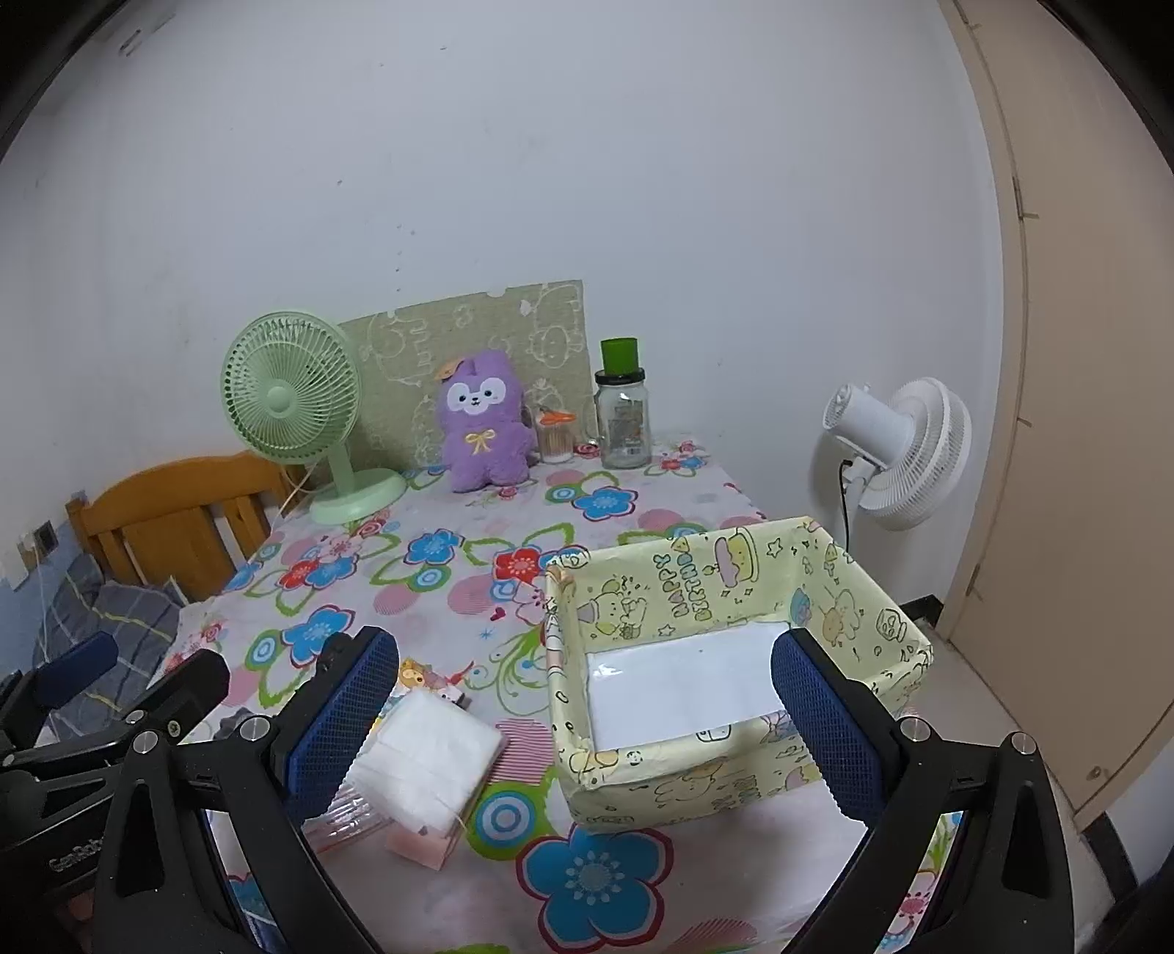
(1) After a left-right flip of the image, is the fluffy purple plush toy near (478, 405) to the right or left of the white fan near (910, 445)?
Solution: Right
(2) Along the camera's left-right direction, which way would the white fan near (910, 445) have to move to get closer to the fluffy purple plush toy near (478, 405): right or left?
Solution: Left
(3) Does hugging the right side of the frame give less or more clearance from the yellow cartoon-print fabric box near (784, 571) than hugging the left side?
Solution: Less
